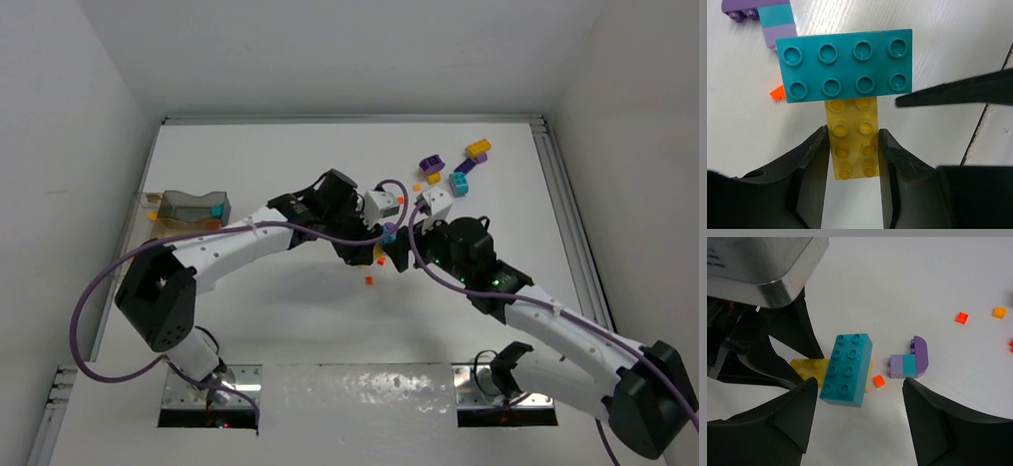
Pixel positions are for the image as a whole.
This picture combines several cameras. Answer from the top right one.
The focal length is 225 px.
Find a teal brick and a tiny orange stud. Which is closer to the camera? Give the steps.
Teal brick: pixel (844, 66), depth ≈ 10.7 cm
Tiny orange stud: pixel (778, 91), depth ≈ 24.0 cm
Comparison: 10.7 < 24.0
Closer: teal brick
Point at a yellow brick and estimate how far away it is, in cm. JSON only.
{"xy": [852, 156], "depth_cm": 14.2}
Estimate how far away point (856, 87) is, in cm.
11.0
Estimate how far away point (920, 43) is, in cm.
28.2
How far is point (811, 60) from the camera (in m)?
0.105
